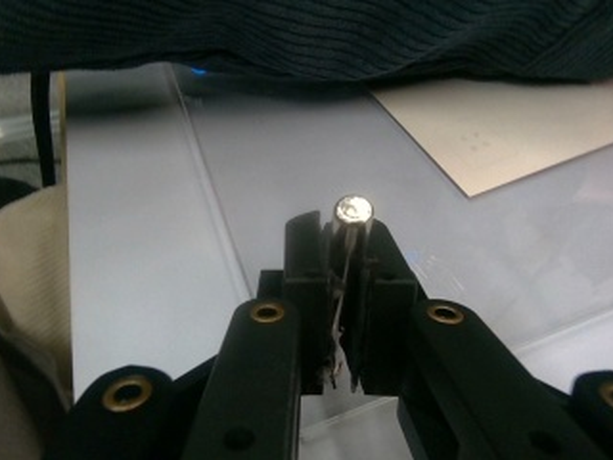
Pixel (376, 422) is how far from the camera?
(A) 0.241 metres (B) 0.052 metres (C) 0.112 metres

C

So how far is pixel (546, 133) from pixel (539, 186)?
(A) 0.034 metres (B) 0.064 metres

A

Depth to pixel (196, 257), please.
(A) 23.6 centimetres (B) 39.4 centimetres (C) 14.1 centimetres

C

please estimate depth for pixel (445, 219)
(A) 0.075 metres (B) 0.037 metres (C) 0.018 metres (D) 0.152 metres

D

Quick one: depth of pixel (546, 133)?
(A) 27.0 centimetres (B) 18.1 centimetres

B

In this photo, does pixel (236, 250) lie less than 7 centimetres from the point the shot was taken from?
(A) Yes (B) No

B

